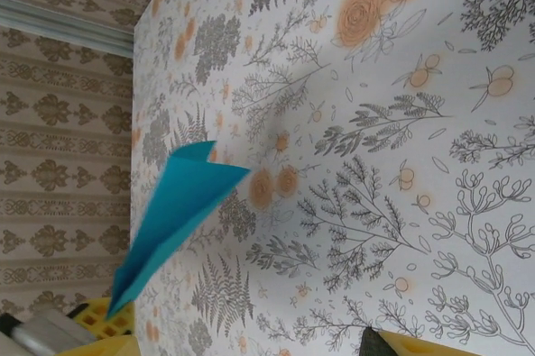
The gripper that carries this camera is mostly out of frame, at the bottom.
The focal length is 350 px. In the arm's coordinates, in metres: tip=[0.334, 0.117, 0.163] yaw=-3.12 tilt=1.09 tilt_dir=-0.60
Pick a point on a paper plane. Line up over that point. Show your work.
Paper plane: at (179, 215)
Going straight down, the gripper lands at: (506, 299)
Offset right in the image ≈ -0.168 m
Offset up in the image ≈ 0.055 m
Image right, in the arm's axes = (cos(yaw), sin(yaw)) = (cos(-3.12), sin(-3.12)) = (-1.000, -0.022)
Image up, in the arm's axes = (-sin(yaw), cos(yaw)) = (0.022, -1.000)
Move = offset right × image right + offset up × image up = -0.168 × (-1.000, -0.022) + 0.055 × (0.022, -1.000) = (0.169, -0.051) m
Goal = tip + move = (0.334, 0.117) + (0.169, -0.051) = (0.503, 0.066) m
Distance to move = √(0.169² + (-0.051)²) = 0.177 m
Lined up to begin with (within 0.02 m)? 0.177 ≥ 0.02, so no
